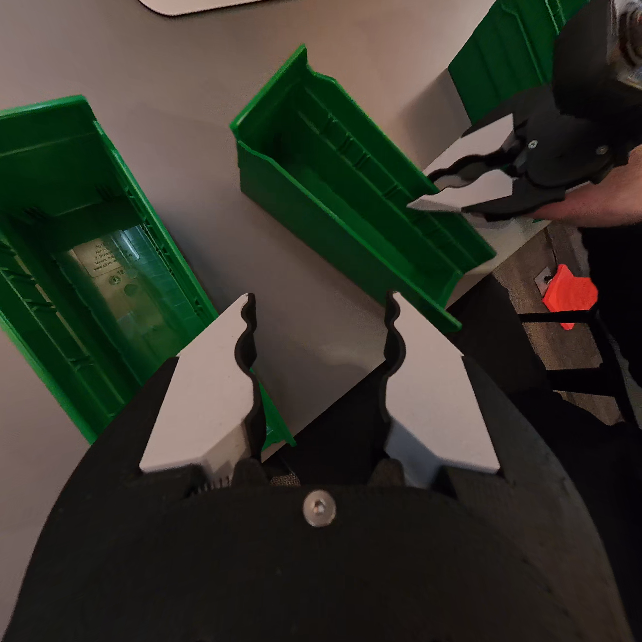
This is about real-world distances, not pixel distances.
A straight line from the spot at column 488, row 79 to the spot at column 543, row 86 would be 10.4 in long.
In this image, the depth of the spot at column 543, row 86 is roughly 8.0 in.
The camera is separated from the spot at column 415, row 97 by 15.8 in.
The spot at column 304, row 517 sits 1.9 in from the camera.
Measured from the camera, the farther of the spot at column 115, row 410 and the spot at column 488, row 79 is the spot at column 488, row 79.
The picture puts the spot at column 375, row 81 at a depth of 14.8 in.
In camera coordinates, the spot at column 420, row 88 has a depth of 15.9 in.
